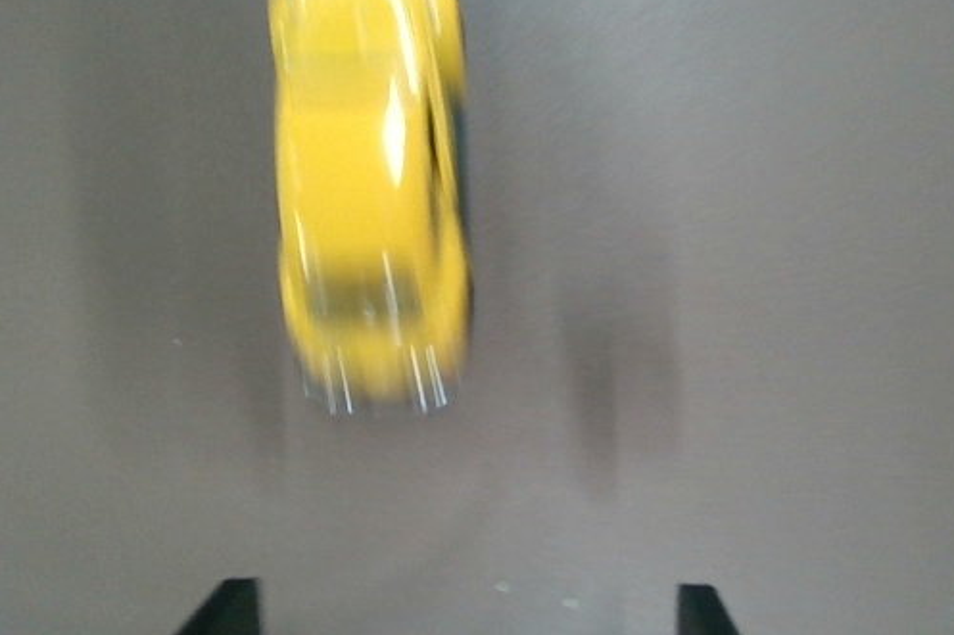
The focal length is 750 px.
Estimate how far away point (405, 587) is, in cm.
20.3
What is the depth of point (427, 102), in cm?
14.1
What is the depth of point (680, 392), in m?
0.203
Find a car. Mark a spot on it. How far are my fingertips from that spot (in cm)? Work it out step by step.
Where the fingertips would meet: at (476, 603), depth ≈ 16.4 cm
Car: at (371, 196), depth ≈ 13.5 cm
Ahead = object depth − fingertip depth = 13.5 − 16.4 = -2.9 cm
Right of the fingertips ≈ -1.7 cm
Down from the fingertips ≈ -8.5 cm
Straight-line distance = √(ahead² + right² + down²) = √((-2.9)² + (-1.7)² + (-8.5)²) = 9.1 cm
